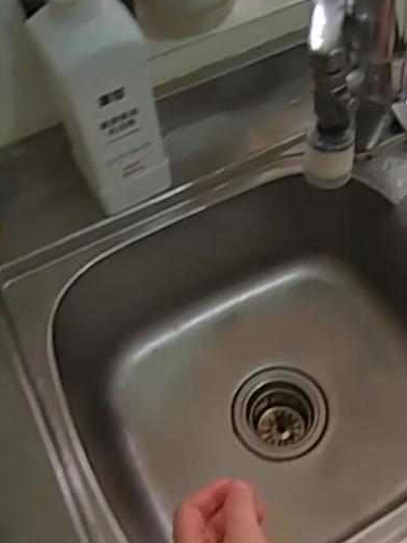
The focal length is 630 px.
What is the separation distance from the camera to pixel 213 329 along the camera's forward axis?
803 millimetres

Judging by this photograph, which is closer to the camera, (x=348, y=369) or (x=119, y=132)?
(x=119, y=132)

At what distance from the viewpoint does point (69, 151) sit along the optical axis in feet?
2.27

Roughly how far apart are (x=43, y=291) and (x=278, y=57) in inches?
14.68

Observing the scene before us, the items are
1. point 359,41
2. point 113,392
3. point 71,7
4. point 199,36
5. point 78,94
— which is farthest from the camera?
point 113,392

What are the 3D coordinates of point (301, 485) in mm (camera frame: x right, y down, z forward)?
(111, 239, 707)

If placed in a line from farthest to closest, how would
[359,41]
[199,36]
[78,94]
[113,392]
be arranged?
[113,392]
[199,36]
[78,94]
[359,41]

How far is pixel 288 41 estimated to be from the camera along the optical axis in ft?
2.33

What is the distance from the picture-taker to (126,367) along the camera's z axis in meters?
0.79

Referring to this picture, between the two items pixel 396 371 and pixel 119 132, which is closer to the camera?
pixel 119 132

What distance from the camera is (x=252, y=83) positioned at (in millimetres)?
727

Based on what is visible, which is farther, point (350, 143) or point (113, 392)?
point (113, 392)

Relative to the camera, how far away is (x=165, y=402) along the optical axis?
768 millimetres

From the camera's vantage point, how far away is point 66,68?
0.53 metres

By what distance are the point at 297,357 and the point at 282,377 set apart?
31mm

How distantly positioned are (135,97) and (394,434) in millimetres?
460

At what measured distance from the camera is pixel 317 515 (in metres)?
0.69

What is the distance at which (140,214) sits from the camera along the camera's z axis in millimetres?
686

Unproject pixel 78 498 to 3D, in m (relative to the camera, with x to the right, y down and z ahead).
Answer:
(-0.101, 0.186, 0.536)

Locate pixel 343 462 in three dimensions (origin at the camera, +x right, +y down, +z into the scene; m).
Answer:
(0.160, 0.216, 0.708)

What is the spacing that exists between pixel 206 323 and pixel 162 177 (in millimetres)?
219

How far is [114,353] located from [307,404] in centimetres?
24.6

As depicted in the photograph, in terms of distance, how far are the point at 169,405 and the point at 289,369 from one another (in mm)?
153
